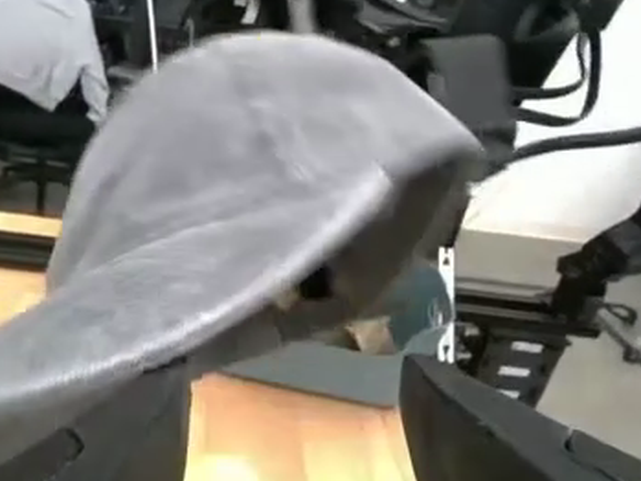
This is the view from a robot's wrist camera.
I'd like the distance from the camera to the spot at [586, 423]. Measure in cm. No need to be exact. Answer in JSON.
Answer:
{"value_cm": 225}
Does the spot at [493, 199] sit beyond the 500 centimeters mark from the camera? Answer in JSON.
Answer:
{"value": false}
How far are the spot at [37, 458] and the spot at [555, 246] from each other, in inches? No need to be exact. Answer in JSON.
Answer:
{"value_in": 155}
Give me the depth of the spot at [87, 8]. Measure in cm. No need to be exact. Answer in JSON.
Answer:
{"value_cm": 316}
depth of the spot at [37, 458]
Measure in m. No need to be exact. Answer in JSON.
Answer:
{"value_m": 0.06}
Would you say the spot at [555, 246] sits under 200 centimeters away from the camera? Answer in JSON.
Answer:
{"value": false}
